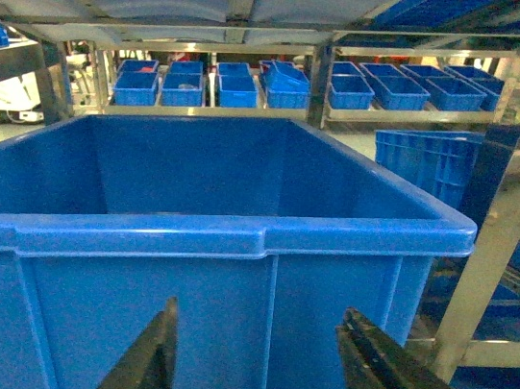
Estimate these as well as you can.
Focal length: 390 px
(1) How far does the hand have to reach forward to get level with the blue crate located at (63, 230)?
[1] 1.0 centimeters [2] 2.1 centimeters [3] 4.2 centimeters [4] 8.6 centimeters
Solution: 4
(2) Lateral shift needed to align the end effector with the blue crate located at (63, 230)?
[1] left 8.3 centimeters [2] right 8.3 centimeters
Solution: 1
